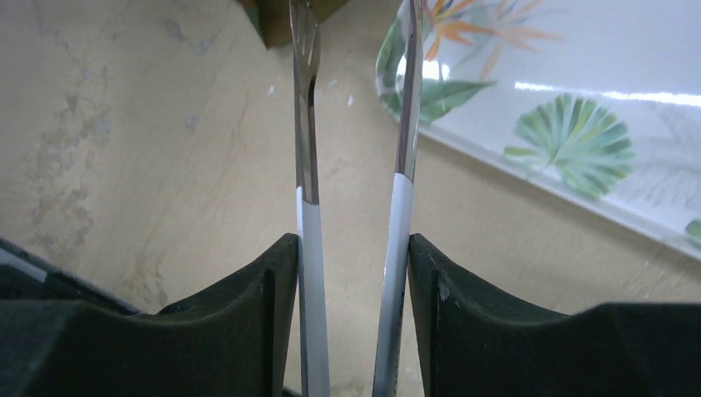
Question: What's the approach distance from the fingertips to the tray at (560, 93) in centimetres?
Answer: 11.7 cm in the pointing direction.

Question: Relative to the TCP, is the tray off to the right? Return a boolean.
Answer: True

